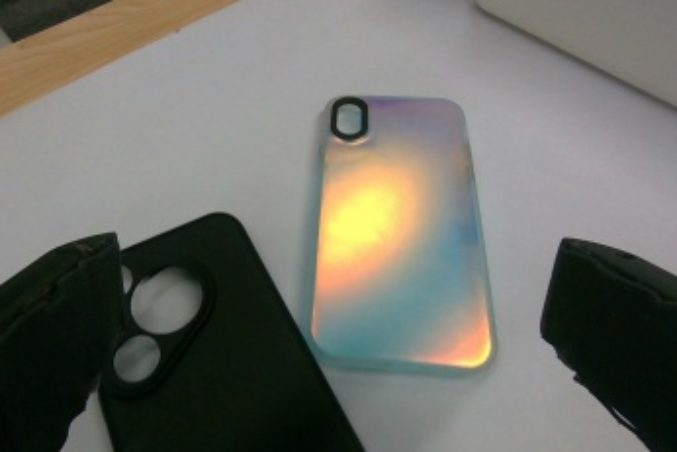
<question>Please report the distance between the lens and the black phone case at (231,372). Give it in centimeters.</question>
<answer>15.6</answer>
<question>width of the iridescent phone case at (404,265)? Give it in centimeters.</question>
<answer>7.4</answer>
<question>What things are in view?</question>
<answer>Two phone cases, a white surface, a wooden edge, gripper fingers</answer>
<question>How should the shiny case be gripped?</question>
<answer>Gently, by its side edges</answer>
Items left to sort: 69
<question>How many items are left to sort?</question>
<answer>There are 69 items left to sort.</answer>
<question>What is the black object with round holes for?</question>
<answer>Protecting a phone</answer>
